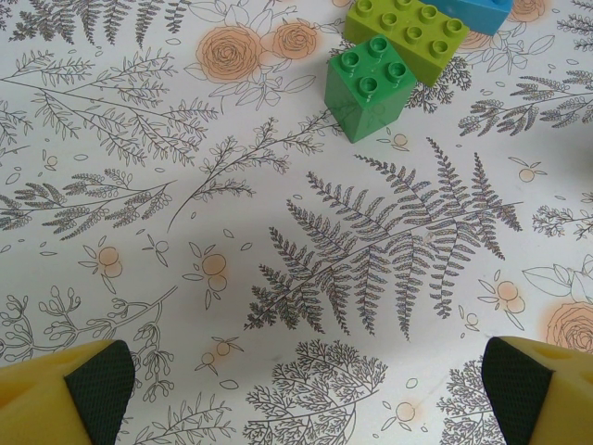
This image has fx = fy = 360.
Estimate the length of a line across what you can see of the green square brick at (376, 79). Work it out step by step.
True size ~ 4.7 cm
Edge pixels: (330, 109), (404, 63)
Size in the image = sqrt((404 - 330)**2 + (109 - 63)**2) = 87 px
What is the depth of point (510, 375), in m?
0.08
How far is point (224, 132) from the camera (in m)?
0.21
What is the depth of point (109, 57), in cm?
22.1
